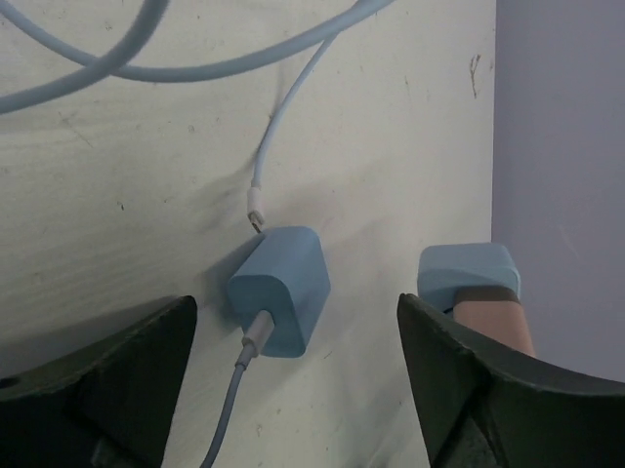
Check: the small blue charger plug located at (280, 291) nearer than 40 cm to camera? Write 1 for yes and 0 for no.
1
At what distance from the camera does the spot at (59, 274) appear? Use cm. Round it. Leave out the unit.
12
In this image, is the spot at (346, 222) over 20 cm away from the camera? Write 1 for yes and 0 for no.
1
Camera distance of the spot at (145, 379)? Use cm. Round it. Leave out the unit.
10
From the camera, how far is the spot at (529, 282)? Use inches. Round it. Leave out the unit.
23
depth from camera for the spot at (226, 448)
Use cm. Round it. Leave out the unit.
18
